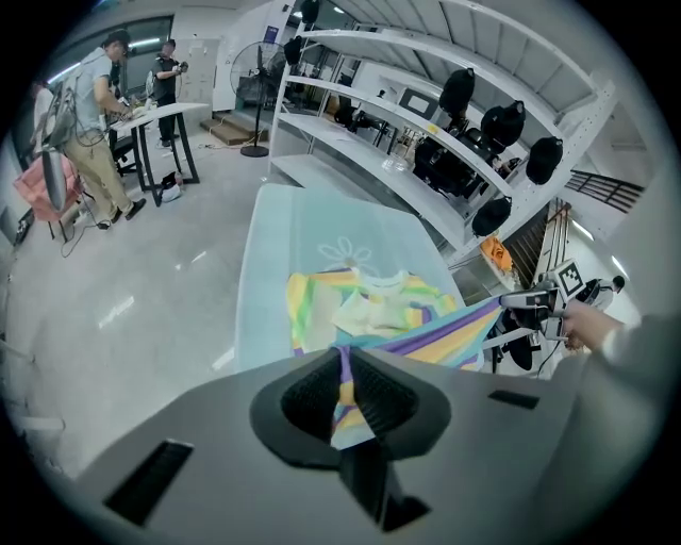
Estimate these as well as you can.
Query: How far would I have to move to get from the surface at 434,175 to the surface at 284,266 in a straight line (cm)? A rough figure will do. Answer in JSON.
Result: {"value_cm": 177}
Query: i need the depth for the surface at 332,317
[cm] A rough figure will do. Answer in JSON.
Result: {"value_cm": 27}
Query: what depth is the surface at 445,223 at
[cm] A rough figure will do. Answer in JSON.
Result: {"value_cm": 90}
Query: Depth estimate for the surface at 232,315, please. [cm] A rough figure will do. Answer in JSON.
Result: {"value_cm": 77}
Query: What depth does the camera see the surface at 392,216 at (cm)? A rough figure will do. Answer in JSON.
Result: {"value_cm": 57}
